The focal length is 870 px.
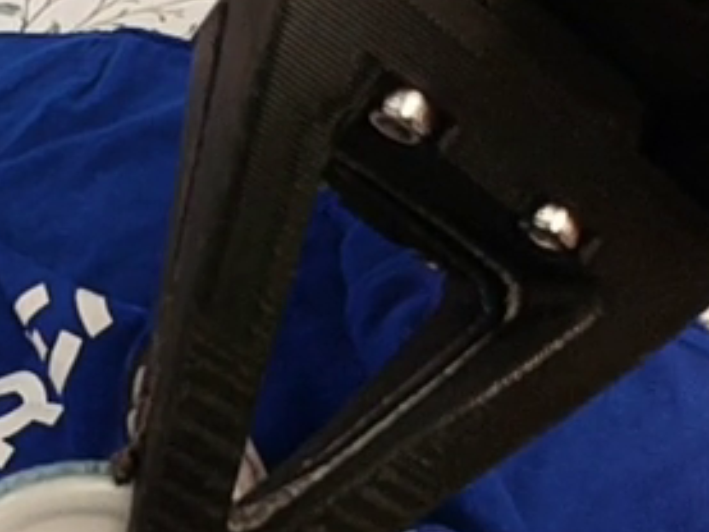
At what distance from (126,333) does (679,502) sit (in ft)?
0.516

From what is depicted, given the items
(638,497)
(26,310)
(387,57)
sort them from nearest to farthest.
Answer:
1. (387,57)
2. (638,497)
3. (26,310)

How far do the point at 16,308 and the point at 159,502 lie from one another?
0.555 ft

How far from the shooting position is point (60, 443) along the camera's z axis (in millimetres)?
224

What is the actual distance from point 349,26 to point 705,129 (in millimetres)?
40

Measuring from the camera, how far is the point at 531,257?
0.331 feet

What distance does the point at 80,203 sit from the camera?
0.292 m

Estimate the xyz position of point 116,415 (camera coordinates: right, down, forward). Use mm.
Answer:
(-64, 41, 230)

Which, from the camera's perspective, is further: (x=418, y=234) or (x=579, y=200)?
(x=418, y=234)

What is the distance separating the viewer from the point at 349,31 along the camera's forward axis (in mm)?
82

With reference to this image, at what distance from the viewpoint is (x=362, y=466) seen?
0.098 meters

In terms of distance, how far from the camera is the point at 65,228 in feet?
0.929

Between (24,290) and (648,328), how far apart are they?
0.641 ft

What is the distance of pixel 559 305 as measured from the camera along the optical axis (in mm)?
102

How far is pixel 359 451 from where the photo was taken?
10.1 cm

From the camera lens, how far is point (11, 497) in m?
0.090

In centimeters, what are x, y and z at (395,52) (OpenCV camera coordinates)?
(0.4, -2.1, 8.4)

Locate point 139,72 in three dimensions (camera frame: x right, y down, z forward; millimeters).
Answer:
(-87, -79, 342)

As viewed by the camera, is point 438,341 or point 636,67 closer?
point 636,67

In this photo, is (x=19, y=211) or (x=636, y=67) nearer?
(x=636, y=67)

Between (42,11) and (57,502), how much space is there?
1.164ft

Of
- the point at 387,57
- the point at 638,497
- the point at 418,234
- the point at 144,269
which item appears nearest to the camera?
the point at 387,57

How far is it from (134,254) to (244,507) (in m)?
0.189
